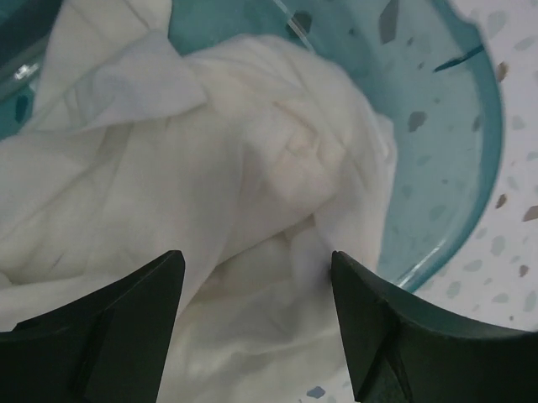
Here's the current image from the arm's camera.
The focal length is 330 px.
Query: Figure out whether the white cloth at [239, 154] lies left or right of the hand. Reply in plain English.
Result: In the photo, the white cloth at [239, 154] is found to the left of the gripper.
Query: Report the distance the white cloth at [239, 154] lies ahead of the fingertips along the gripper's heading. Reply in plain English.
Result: The gripper's remaining advance to be level with the white cloth at [239, 154] is 2.6in.
